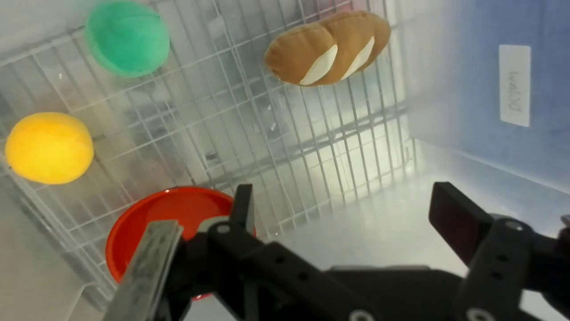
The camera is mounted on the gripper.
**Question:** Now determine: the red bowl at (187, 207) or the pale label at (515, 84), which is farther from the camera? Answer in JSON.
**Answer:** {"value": "red bowl"}

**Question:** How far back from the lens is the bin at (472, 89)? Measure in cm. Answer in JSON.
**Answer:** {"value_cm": 32.1}

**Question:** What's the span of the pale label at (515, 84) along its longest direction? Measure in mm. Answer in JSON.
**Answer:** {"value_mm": 70}

